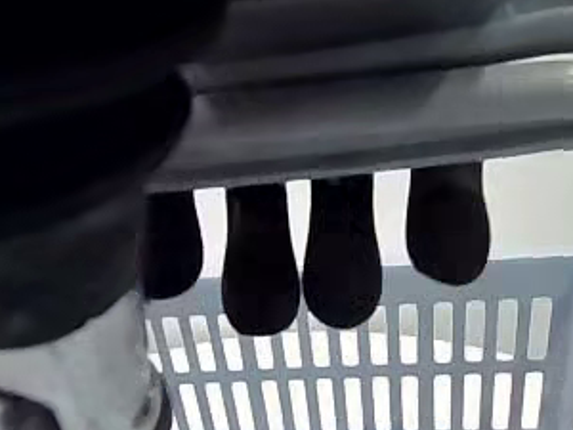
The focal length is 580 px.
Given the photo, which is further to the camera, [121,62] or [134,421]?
[134,421]

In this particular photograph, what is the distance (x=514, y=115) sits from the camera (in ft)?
0.241

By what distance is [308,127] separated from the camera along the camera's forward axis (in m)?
0.076

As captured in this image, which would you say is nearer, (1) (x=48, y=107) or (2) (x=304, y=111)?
(1) (x=48, y=107)

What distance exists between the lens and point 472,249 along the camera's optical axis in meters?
0.119

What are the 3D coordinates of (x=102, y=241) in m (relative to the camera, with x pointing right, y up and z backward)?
(-0.021, -0.003, -0.063)

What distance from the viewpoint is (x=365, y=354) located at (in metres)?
0.321

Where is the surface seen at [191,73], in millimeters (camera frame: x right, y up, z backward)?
(-12, 19, -75)

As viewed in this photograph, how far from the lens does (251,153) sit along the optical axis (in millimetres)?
77

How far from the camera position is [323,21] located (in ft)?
0.238

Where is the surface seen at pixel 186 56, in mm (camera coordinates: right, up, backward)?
(-11, 17, -60)

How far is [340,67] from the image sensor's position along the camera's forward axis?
75 mm

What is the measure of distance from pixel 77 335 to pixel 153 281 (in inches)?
2.03

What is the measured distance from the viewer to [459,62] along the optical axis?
0.243ft

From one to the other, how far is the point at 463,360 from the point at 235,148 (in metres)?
0.273

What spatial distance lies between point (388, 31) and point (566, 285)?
10.21 inches

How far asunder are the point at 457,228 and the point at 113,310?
7.2 cm

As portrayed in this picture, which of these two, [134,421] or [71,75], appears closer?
[71,75]

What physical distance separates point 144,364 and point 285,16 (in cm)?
5.4

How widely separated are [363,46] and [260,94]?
1.4 centimetres

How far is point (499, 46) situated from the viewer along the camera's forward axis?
0.239ft
